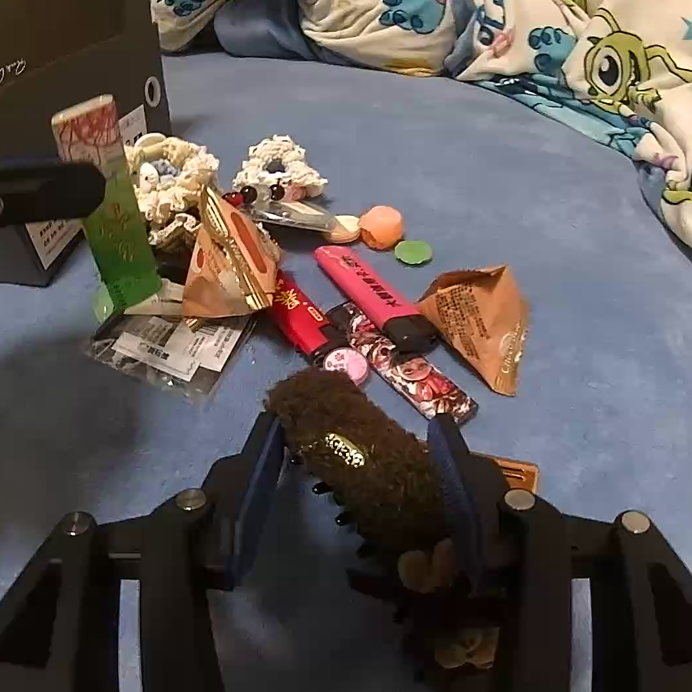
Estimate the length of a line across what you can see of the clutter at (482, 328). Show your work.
Real span: about 3.4 cm
Edge pixels: (459, 351), (520, 294)
Apparent span = sqrt((520 - 459)^2 + (351 - 294)^2) = 83 px
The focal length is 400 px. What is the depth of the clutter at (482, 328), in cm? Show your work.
Distance from the camera = focal length * real span / apparent span = 400 * 3.4 / 83 = 16.4 cm
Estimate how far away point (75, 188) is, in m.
0.098
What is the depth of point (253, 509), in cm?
7.7
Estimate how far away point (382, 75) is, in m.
0.507
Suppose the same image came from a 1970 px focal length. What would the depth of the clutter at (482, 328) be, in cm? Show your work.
Distance from the camera = focal length * real span / apparent span = 1970 * 3.4 / 83 = 80.7 cm
